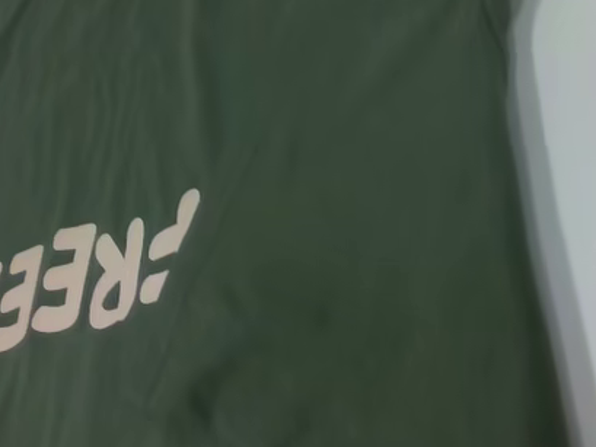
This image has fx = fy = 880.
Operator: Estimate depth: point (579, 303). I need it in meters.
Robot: 0.247 m
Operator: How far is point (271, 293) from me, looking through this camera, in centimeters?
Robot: 31.5 cm
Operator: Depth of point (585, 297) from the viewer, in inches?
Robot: 9.7 in
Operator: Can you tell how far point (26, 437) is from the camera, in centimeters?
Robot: 39.4 cm
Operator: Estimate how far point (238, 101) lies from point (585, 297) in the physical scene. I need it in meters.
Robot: 0.180 m
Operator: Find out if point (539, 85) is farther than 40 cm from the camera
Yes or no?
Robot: no
